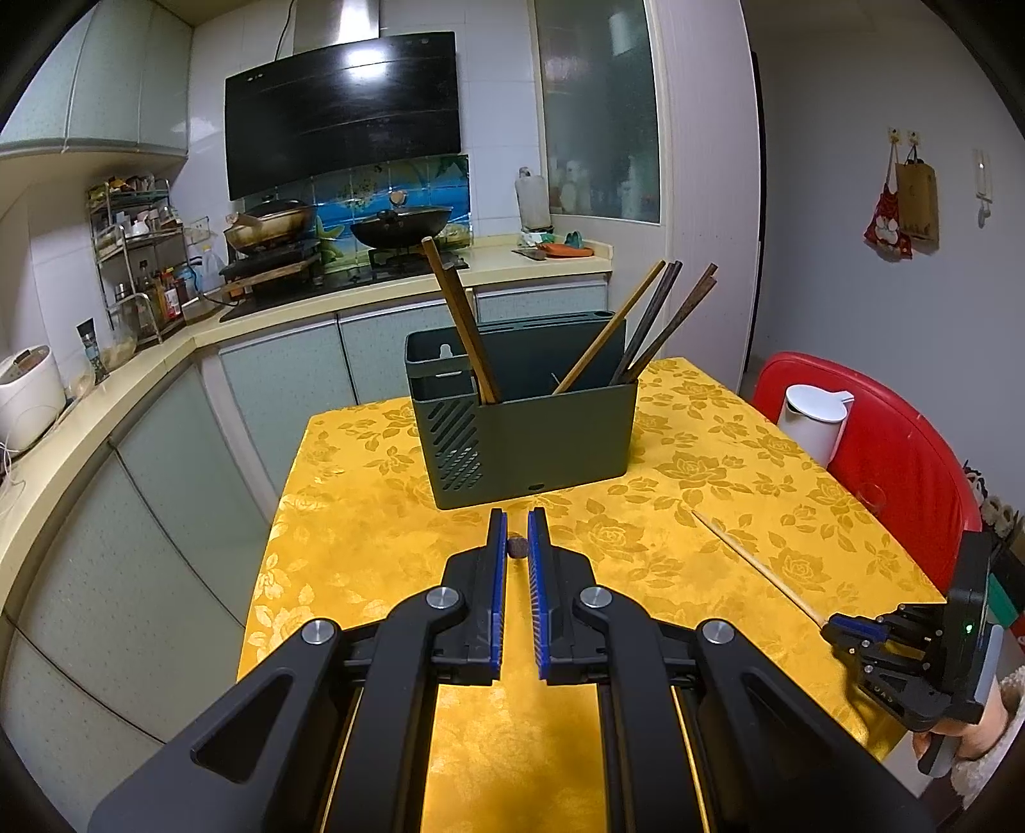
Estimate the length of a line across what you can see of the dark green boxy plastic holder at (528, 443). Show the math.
Real span ≈ 20.4 cm
Edge pixels: (417, 423), (636, 389)
Span in the image = √((636 - 417)² + (423 - 389)²) = 222 px
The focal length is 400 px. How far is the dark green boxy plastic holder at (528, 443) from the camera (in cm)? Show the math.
Distance = focal length · real span / span in the image = 400 · 20.4 / 222 = 36.8 cm
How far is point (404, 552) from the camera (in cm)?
34.5
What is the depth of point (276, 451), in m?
1.039
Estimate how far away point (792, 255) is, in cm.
162.0
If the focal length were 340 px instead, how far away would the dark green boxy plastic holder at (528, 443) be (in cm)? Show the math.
Distance = focal length · real span / span in the image = 340 · 20.4 / 222 = 31.2 cm
